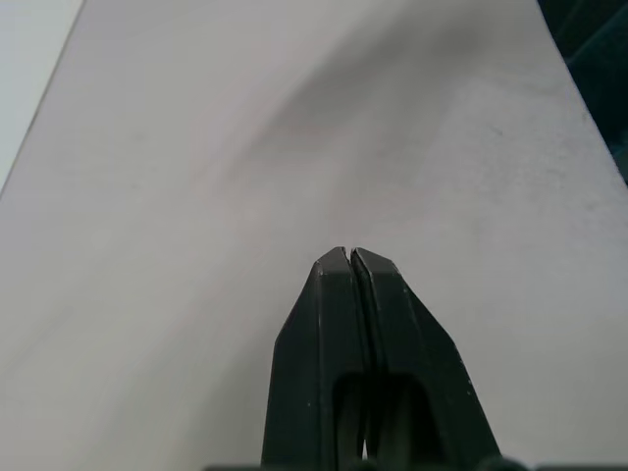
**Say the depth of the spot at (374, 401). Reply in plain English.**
The distance from the camera to the spot at (374, 401) is 2.5 inches.

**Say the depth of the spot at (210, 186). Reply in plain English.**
The distance from the camera to the spot at (210, 186) is 8.2 inches.

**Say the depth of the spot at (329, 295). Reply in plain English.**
The distance from the camera to the spot at (329, 295) is 2.8 inches.

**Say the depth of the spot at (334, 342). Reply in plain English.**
The distance from the camera to the spot at (334, 342) is 2.5 inches.

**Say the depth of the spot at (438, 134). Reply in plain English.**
The distance from the camera to the spot at (438, 134) is 9.0 inches.

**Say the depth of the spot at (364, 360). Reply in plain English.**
The distance from the camera to the spot at (364, 360) is 2.5 inches.

